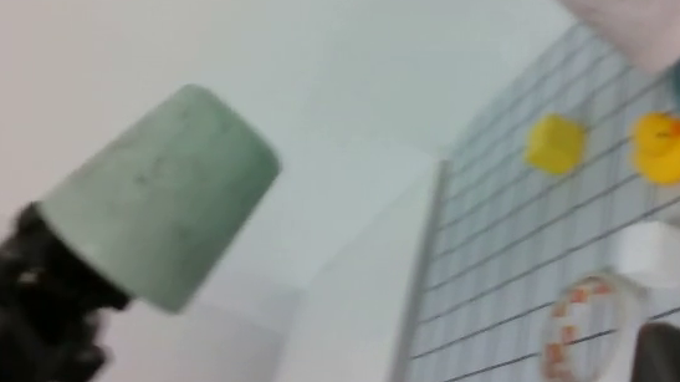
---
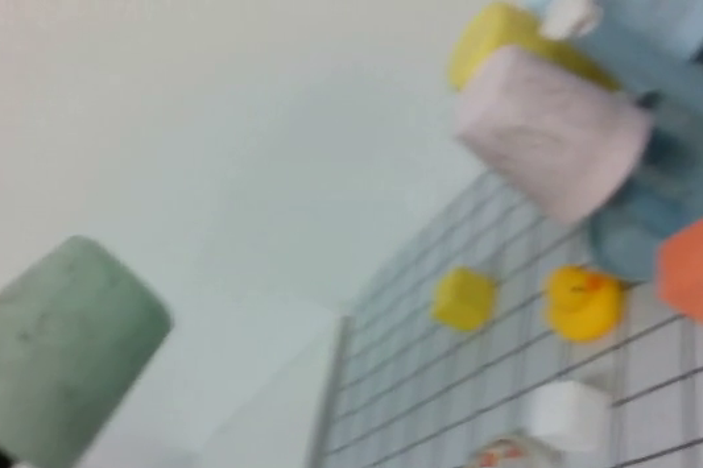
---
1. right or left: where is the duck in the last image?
right
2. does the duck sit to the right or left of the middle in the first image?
right
